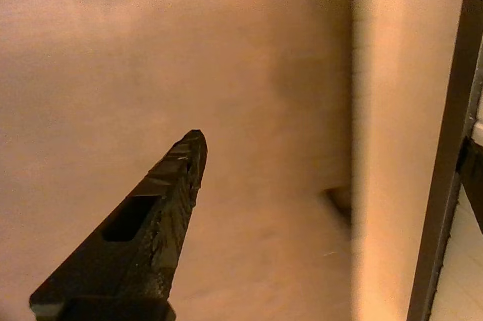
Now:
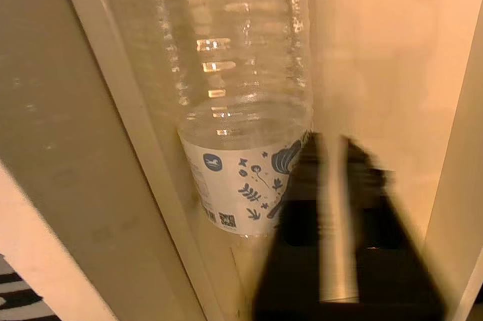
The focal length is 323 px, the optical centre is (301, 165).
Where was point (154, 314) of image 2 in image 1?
out of view
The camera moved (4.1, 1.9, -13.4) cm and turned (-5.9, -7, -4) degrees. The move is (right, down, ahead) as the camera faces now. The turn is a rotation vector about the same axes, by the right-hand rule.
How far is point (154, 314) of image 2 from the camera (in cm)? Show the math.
Same point in image 1: out of view, so can't triangulate
Estimated depth ≈ 14.4 cm
